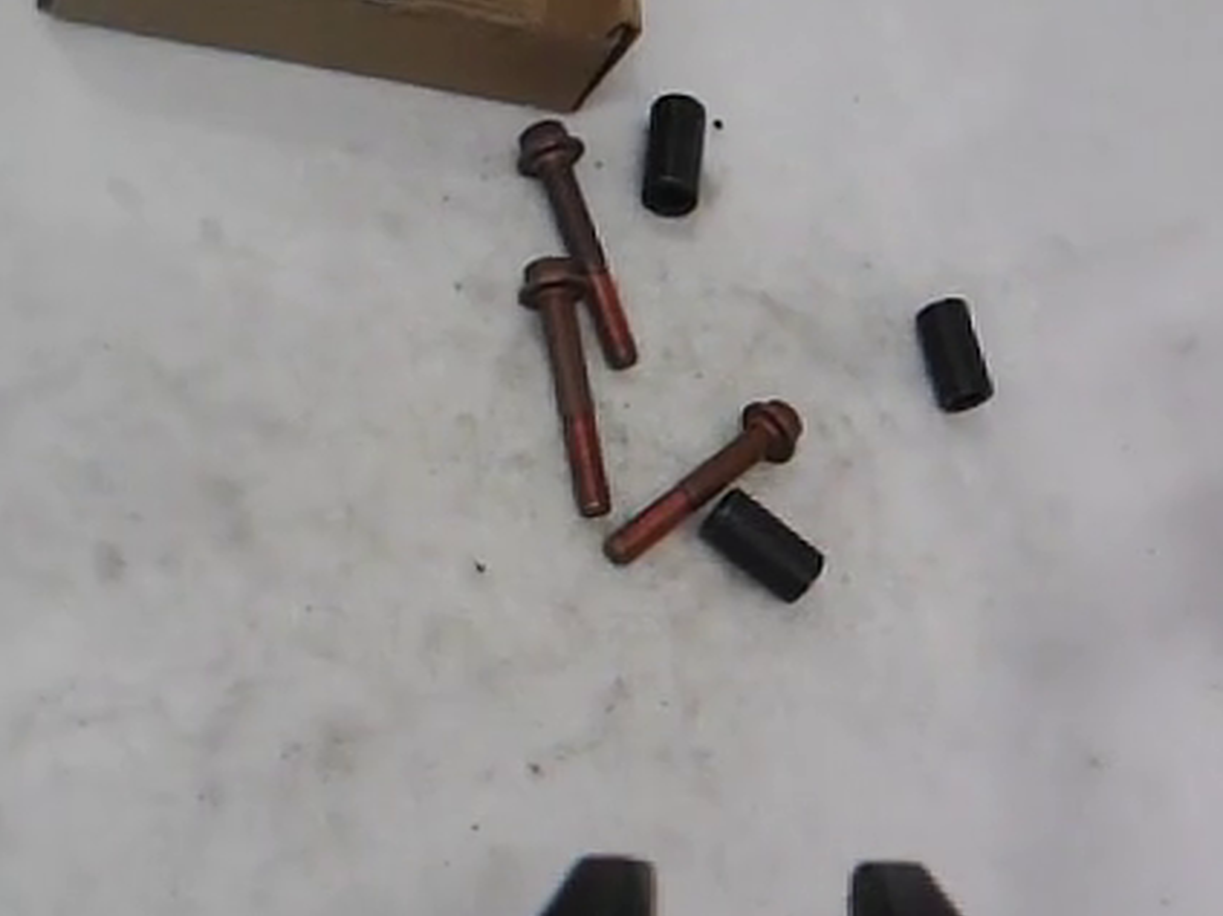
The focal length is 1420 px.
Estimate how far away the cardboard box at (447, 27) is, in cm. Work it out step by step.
Real size ≈ 13.7 cm
Opposite edges: (117, 27), (637, 27)
Apparent size = 637 - 117 = 520 px
Depth = focal length × real size / apparent size = 1420 × 13.7 / 520 = 37.4 cm
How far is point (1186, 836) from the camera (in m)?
0.45
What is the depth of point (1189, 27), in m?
0.61
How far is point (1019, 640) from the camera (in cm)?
45.0
